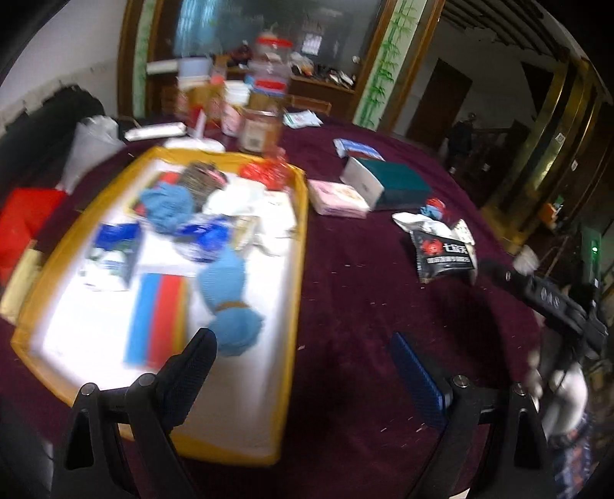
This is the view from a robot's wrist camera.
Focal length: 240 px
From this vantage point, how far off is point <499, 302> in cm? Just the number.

29.5

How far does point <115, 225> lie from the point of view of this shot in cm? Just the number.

18.2

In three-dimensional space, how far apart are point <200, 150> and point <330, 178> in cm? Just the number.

21.6

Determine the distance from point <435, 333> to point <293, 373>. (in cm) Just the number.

16.6

